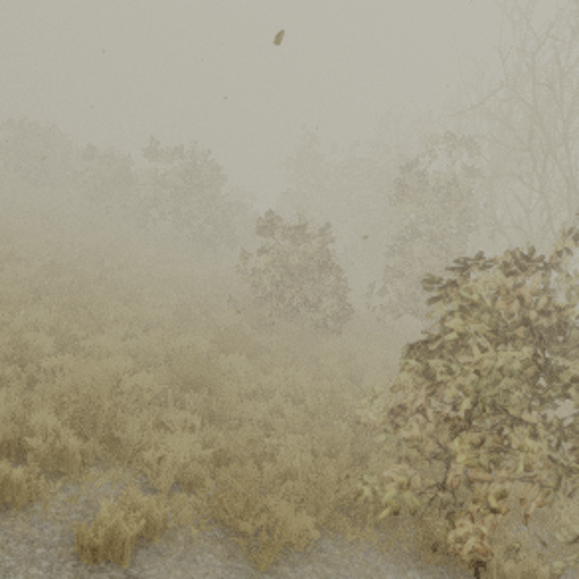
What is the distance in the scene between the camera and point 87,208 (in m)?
24.8

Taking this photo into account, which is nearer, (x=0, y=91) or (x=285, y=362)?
(x=285, y=362)

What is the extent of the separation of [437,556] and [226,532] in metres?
1.98

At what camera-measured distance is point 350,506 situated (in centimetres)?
670

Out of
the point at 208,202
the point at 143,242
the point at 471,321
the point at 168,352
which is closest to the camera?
the point at 471,321

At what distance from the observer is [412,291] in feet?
51.2

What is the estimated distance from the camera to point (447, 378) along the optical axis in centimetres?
575

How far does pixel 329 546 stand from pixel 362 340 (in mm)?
8081

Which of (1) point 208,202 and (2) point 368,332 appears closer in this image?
(2) point 368,332

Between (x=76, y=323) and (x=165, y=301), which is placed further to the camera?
(x=165, y=301)

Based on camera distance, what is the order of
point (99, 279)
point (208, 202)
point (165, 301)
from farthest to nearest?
point (208, 202)
point (99, 279)
point (165, 301)

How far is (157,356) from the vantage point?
9971 mm

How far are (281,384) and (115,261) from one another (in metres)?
7.56

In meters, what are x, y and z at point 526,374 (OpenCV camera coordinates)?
(2.28, 0.84, 5.88)

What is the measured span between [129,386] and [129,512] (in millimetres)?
2869

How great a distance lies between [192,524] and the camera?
5.55 m

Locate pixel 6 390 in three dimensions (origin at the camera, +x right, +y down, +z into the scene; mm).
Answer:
(-3258, 1221, 7451)

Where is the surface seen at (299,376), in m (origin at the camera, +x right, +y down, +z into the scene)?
(0.17, 1.41, 9.82)

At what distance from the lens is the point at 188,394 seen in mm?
8532

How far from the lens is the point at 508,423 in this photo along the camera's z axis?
572 cm

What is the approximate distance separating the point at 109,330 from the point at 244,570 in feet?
21.7

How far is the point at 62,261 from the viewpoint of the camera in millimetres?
14685

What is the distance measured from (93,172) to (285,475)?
20290mm
